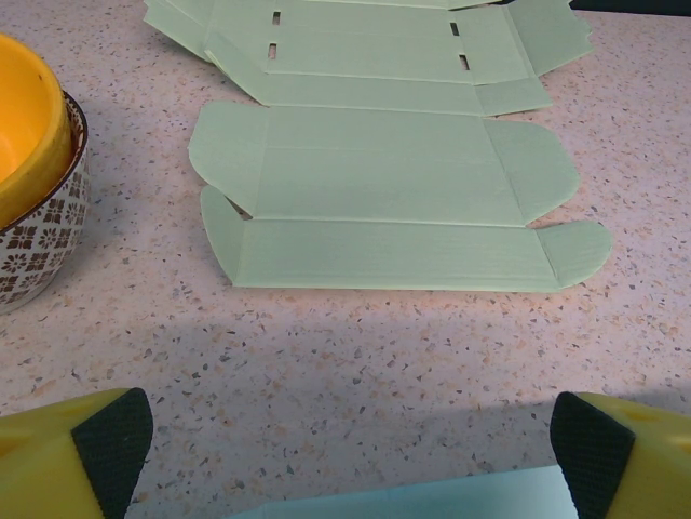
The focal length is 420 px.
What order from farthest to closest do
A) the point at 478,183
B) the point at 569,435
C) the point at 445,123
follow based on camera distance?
the point at 445,123 > the point at 478,183 > the point at 569,435

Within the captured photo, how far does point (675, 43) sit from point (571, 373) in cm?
37.1

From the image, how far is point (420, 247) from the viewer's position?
0.208m

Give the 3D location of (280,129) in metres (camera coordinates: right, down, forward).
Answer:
(-0.040, -0.079, 0.256)

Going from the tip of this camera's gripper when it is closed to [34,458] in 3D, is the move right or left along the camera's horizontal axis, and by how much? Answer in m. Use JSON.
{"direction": "left", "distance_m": 0.048}

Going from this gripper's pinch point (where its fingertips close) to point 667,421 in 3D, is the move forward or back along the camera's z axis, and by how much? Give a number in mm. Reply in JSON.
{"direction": "back", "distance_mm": 19}

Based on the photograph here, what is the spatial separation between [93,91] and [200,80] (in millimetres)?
67

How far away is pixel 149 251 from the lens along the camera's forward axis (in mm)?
196

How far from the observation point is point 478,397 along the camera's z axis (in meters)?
0.166

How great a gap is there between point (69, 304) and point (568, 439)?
0.188 m

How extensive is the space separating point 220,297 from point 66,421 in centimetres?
11.1

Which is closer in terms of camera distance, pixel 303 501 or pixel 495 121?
pixel 303 501

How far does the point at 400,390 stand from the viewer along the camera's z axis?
165mm

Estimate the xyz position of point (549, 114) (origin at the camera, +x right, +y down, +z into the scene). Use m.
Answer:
(0.142, -0.101, 0.292)

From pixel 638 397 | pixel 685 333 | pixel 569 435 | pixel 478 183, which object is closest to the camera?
pixel 569 435

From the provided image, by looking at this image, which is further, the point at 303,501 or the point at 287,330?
the point at 287,330

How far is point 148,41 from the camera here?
308mm

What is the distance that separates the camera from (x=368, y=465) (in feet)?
0.485

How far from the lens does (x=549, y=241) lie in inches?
8.25

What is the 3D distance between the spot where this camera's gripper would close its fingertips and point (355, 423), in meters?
0.069

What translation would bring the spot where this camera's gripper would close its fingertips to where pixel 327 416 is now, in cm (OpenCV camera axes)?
(-0.8, 2.5, 6.4)

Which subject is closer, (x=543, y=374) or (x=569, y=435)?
(x=569, y=435)

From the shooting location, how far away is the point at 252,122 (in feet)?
0.838

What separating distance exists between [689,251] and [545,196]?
0.262 ft

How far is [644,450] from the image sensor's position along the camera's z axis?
66 millimetres

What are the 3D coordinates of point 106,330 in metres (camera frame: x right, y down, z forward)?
(-0.098, 0.029, 0.171)

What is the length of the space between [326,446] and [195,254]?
0.343ft
